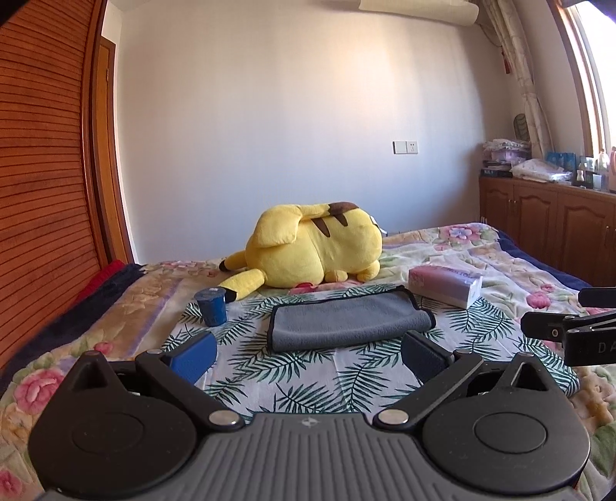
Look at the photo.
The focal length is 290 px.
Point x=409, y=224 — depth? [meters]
About 1.733 m.
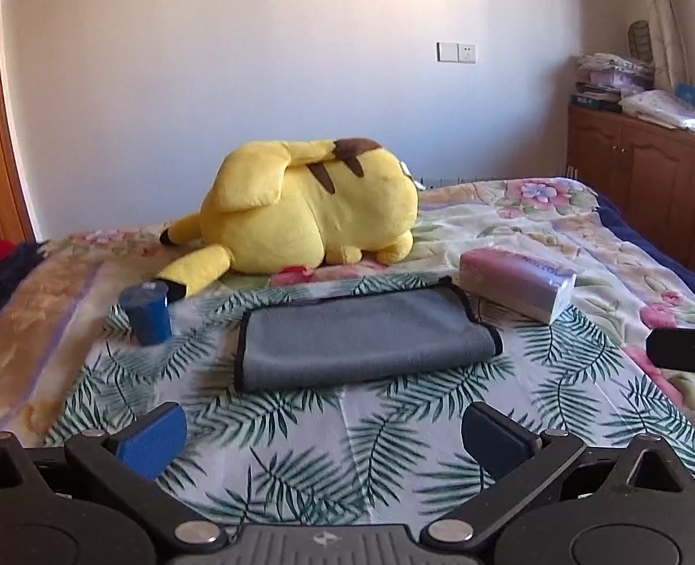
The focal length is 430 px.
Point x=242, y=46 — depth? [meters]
About 1.372 m.
